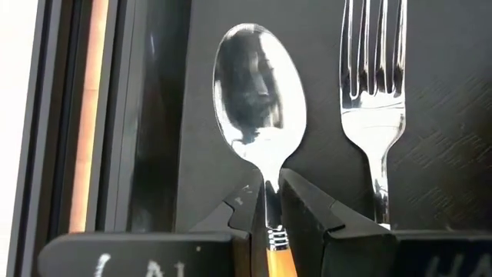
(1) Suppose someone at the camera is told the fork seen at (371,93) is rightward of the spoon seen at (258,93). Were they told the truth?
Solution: Yes.
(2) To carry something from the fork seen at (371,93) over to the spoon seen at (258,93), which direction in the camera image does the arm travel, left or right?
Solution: Left.
